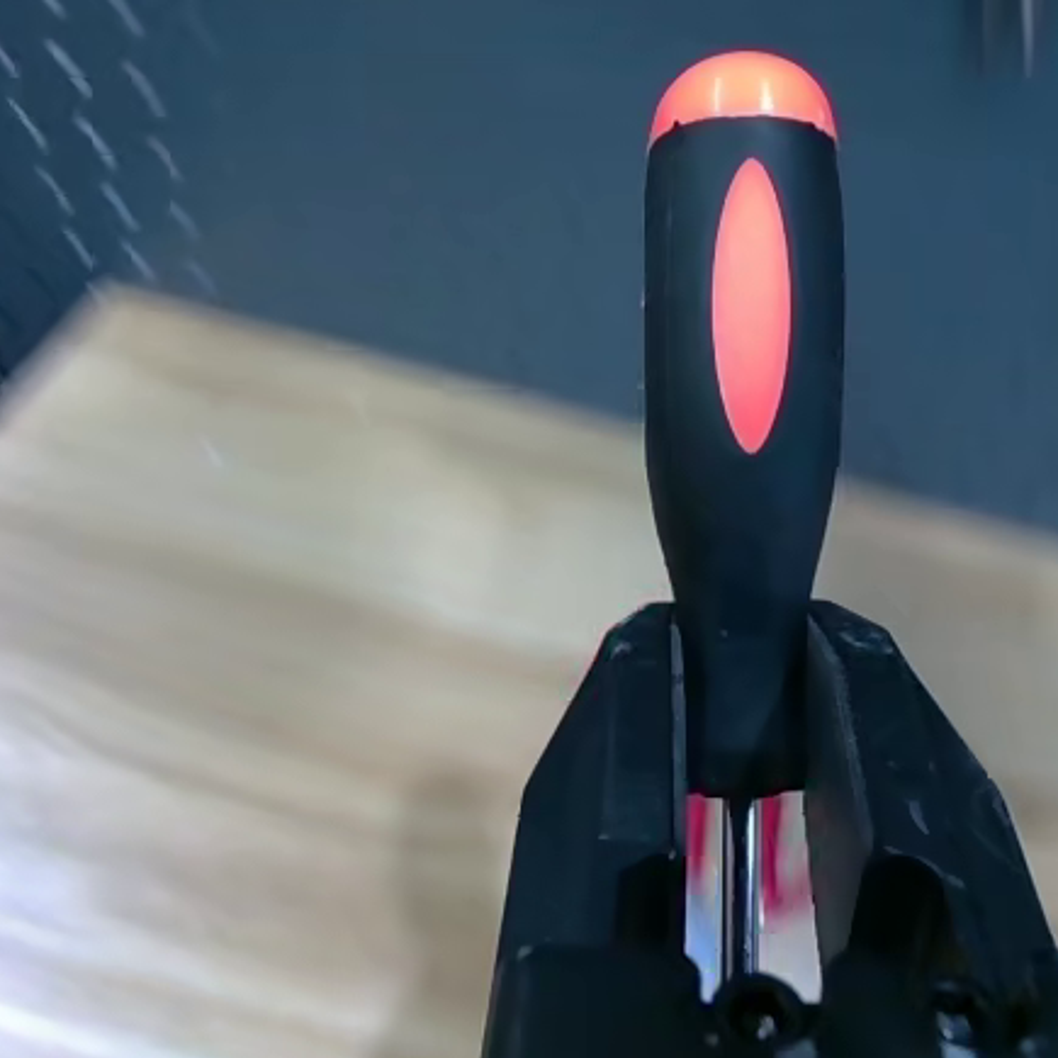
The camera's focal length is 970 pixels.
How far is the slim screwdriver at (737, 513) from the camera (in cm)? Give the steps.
Physical span ~ 2.1 cm
Opposite edges: (655, 513), (828, 513)
Span in the image = 828 - 655 = 173 px
Distance = focal length * physical span / span in the image = 970 * 2.1 / 173 = 11.8 cm
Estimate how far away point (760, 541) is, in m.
0.113
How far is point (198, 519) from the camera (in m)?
0.314
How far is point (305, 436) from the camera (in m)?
0.339
